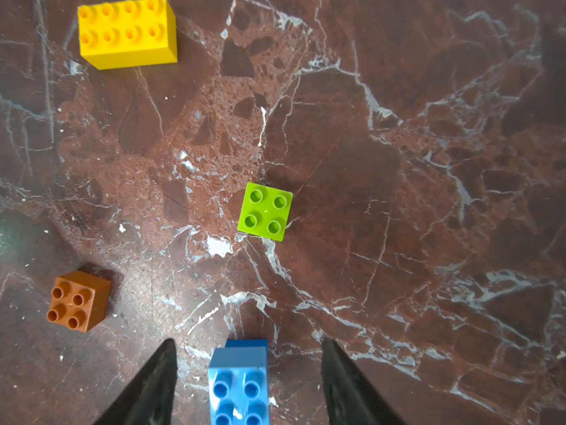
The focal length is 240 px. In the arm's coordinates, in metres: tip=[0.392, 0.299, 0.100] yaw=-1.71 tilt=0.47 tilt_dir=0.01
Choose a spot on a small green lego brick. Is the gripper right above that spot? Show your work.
Small green lego brick: at (266, 207)
Going straight down, the gripper lands at: (257, 282)
Offset right in the picture ≈ 0.006 m
Offset up in the picture ≈ 0.053 m
Picture right, in the arm's axes = (cos(yaw), sin(yaw)) = (cos(-1.71), sin(-1.71)) = (-0.139, -0.990)
Picture up, in the arm's axes = (-sin(yaw), cos(yaw)) = (0.990, -0.139)
Move = offset right · picture right + offset up · picture up = 0.006 · (-0.139, -0.990) + 0.053 · (0.990, -0.139) = (0.052, -0.013) m
Goal = tip + move = (0.392, 0.299) + (0.052, -0.013) = (0.444, 0.286) m
Length of the move = √(0.052² + (-0.013)²) = 0.054 m
Lined up (within 0.02 m)? 0.054 ≥ 0.02, so no
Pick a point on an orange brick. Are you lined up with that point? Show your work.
Orange brick: at (79, 291)
Going straight down, the gripper lands at: (257, 282)
Offset right in the picture ≈ -0.129 m
Offset up in the picture ≈ -0.004 m
Picture right, in the arm's axes = (cos(yaw), sin(yaw)) = (cos(-1.71), sin(-1.71)) = (-0.139, -0.990)
Picture up, in the arm's axes = (-sin(yaw), cos(yaw)) = (0.990, -0.139)
Move = offset right · picture right + offset up · picture up = -0.129 · (-0.139, -0.990) + (-0.004) · (0.990, -0.139) = (0.014, 0.128) m
Goal = tip + move = (0.392, 0.299) + (0.014, 0.128) = (0.406, 0.427) m
Length of the move = √(0.014² + 0.128²) = 0.129 m
Lined up (within 0.02 m)? 0.129 ≥ 0.02, so no
